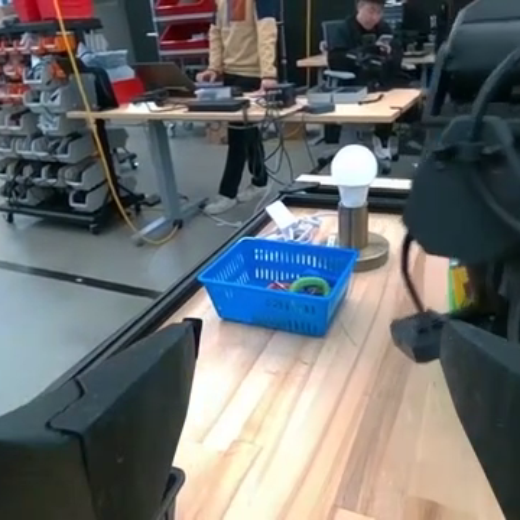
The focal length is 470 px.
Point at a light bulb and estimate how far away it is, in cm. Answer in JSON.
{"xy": [354, 165], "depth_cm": 57.8}
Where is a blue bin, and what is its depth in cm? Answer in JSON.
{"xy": [262, 260], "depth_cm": 58.7}
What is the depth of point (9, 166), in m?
3.04
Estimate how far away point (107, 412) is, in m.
0.07
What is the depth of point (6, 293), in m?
2.36
